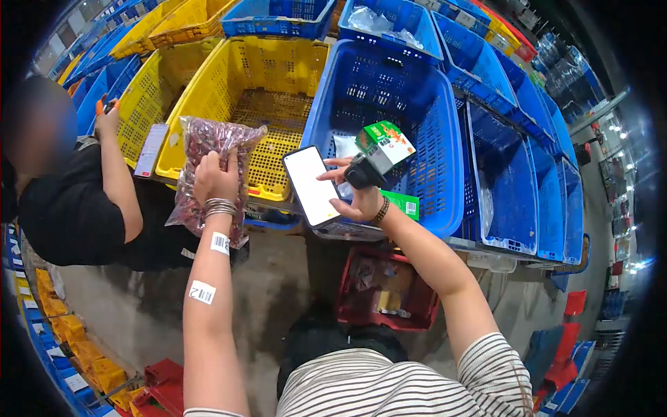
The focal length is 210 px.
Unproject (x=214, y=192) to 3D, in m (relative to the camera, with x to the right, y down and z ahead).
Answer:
(-0.198, -0.023, 0.346)

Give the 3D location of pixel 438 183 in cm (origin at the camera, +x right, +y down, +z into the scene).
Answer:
(33.6, -6.5, 56.9)

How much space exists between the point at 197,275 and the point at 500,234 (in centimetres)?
103.8

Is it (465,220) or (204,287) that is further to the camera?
(465,220)

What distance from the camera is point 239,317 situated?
1223mm

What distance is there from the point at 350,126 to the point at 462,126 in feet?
1.45

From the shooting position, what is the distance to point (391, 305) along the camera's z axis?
1281 millimetres

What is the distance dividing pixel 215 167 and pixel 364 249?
3.413 feet

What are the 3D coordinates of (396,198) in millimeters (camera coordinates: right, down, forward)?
(199, -21, 573)

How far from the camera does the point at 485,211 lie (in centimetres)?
79.3

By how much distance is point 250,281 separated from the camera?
1.28m

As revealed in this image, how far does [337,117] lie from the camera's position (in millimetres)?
789

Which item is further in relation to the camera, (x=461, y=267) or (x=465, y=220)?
(x=465, y=220)

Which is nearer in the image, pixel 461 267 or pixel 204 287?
pixel 204 287

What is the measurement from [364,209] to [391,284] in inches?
43.72

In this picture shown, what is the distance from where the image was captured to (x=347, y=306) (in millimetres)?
1283

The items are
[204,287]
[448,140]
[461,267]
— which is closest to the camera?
[204,287]

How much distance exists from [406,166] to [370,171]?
51.8cm

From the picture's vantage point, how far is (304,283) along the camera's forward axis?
1.30 meters

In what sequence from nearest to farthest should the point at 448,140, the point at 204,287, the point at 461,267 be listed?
the point at 204,287
the point at 461,267
the point at 448,140

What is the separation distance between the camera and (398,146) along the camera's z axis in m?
0.69

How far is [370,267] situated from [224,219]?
1.08m

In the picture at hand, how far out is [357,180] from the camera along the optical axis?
328 mm
